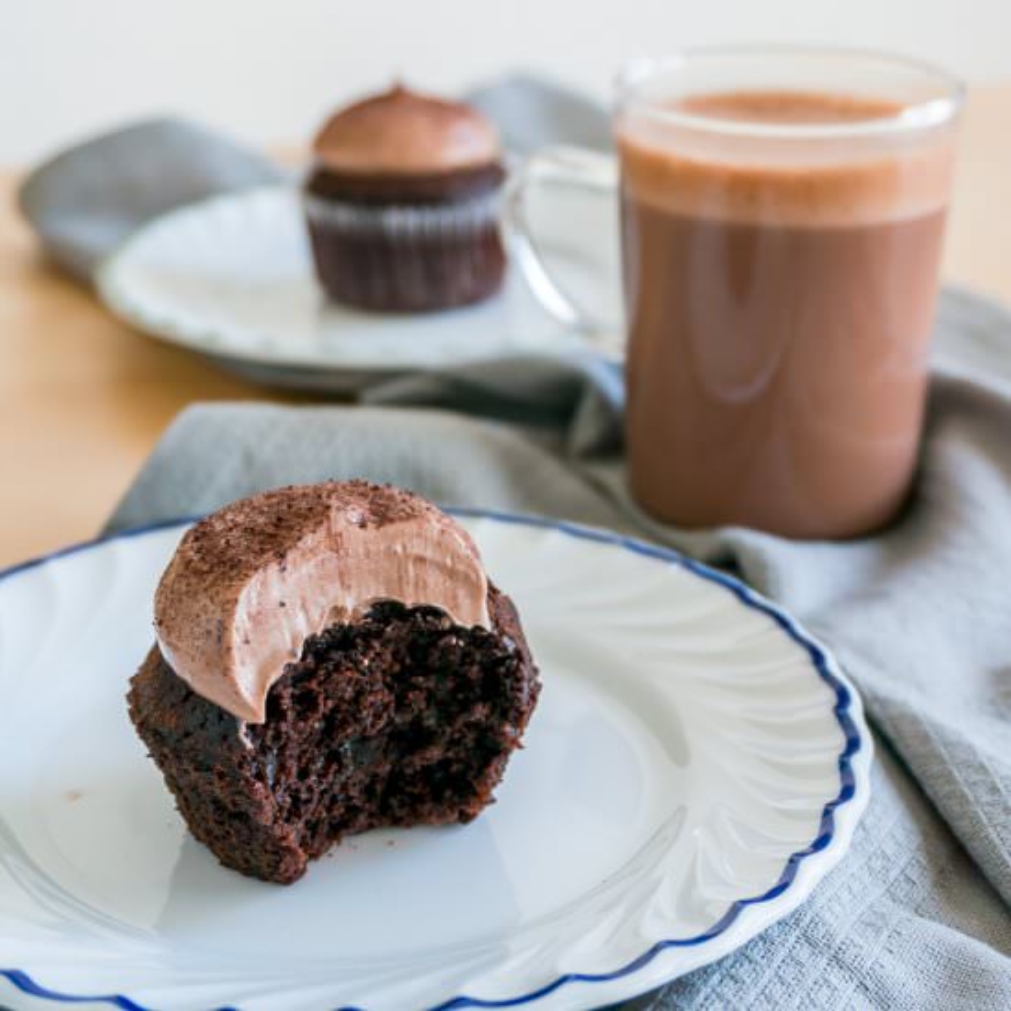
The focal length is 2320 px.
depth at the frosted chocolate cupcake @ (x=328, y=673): 42.9 cm
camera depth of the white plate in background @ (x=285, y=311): 68.4 cm
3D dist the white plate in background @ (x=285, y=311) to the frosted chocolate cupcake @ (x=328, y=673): 27.2 cm
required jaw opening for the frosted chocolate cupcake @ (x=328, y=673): 6.8 cm
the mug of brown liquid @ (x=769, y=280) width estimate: 11.0 cm
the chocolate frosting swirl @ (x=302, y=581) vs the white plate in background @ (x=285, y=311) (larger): The white plate in background
